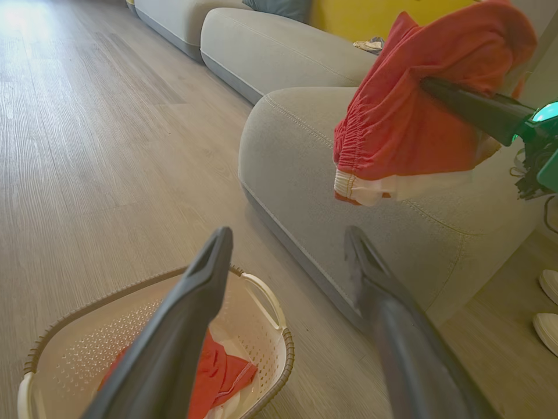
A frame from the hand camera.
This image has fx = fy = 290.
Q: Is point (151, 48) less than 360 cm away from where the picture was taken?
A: yes
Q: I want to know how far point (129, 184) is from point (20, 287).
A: 35.0 cm
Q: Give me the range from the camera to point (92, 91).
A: 119.8 cm
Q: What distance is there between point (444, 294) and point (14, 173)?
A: 102.3 cm
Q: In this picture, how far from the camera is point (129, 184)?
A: 81.5 cm
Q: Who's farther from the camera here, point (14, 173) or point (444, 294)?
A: point (14, 173)
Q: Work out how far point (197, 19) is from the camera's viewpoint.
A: 155.9 cm
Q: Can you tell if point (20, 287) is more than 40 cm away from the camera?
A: yes
